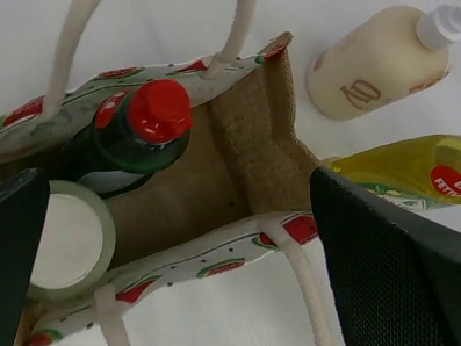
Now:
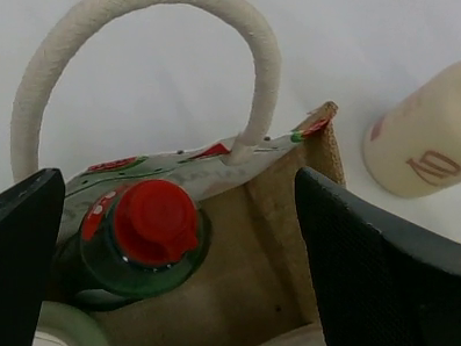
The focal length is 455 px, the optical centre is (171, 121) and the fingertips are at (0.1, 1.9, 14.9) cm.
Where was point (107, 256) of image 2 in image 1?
[119, 139]
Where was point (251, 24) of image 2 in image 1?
out of view
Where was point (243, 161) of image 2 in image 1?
[216, 77]
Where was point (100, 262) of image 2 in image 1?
[112, 145]
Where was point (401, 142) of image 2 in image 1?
[337, 72]
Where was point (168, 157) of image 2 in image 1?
[161, 69]
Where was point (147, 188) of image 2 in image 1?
[158, 85]
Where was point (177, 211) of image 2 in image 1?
[179, 102]
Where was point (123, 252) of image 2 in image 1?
[136, 134]
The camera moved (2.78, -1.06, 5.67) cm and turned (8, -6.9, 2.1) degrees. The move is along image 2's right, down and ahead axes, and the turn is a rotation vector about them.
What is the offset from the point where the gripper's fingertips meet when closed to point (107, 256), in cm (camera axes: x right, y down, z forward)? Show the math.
Same point in image 1: (119, 139)
Lens distortion: small
Corrected for the turn = (119, 139) rotated by (-8, 6.9, -2.1) degrees = (176, 204)
Disparity in x = 176 - 107 = 69 px
Pixels from centre = 176 - 171 = 5 px
Depth = (focal length · move right - pixels from centre · move ahead) / disparity = (455 · 2.78 - 5 · 5.67) / 69 = (1264.9 - 28.35) / 69 = 1236.55 / 69 = 17.9 cm
Right of the camera = (x - centre x) · depth / focal length = (107 - 171) · 17.9 / 455 = -2.5 cm
Down from the camera = (y - centre y) · depth / focal length = (256 - 121) · 17.9 / 455 = 5.3 cm
Offset = (right, down, depth) - fingertips = (-2.5, 5.3, 17.9) - (0.1, 1.9, 14.9) = (-2.6, 3.4, 3.0) cm
Between the fingers? no
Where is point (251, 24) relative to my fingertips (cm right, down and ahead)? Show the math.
Same point in image 1: out of view, so can't triangulate
Depth ≈ 15.5 cm
Right of the camera = (x - centre x) · depth / focal length = (251 - 171) · 15.5 / 455 = 2.7 cm
Down from the camera = (y - centre y) · depth / focal length = (24 - 121) · 15.5 / 455 = -3.3 cm
Offset = (right, down, depth) - fingertips = (2.7, -3.3, 15.5) - (0.1, 1.9, 14.9) = (2.6, -5.2, 0.6) cm
Between the fingers? no
